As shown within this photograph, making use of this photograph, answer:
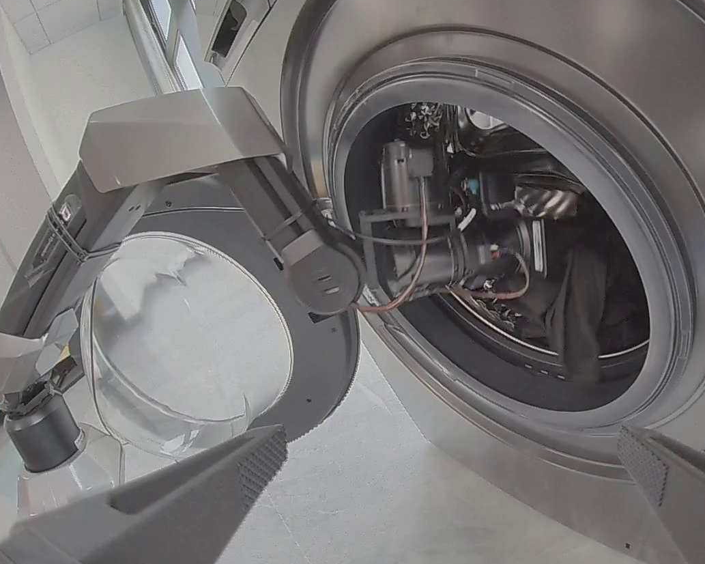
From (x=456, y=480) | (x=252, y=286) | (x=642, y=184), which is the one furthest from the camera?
(x=456, y=480)

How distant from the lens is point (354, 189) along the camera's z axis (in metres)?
0.335

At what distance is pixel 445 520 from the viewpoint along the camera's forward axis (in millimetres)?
543

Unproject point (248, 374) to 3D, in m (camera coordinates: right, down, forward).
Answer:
(-0.143, 0.125, 0.486)

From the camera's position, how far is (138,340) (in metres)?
0.475

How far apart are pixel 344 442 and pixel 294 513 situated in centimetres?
19.8

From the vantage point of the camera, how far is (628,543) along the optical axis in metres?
0.298

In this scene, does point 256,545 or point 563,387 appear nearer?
point 563,387

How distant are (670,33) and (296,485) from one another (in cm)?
92.8

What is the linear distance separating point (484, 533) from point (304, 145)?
2.031ft

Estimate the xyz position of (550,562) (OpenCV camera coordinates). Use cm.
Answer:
(26.0, 42.5, 39.2)

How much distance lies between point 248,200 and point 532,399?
301mm

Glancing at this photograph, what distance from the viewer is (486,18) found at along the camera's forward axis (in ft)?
0.408

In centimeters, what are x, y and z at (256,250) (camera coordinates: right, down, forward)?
(-10.8, -3.4, 40.4)

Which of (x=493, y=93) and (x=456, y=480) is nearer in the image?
(x=493, y=93)

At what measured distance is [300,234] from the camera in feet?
0.851

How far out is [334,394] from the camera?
1.617 feet

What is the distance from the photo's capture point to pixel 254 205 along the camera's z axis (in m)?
0.258

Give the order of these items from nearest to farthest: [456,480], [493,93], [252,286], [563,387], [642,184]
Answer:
[642,184] < [493,93] < [563,387] < [252,286] < [456,480]

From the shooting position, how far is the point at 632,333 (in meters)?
0.247

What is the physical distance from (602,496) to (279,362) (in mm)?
413

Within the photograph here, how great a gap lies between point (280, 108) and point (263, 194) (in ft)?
0.415
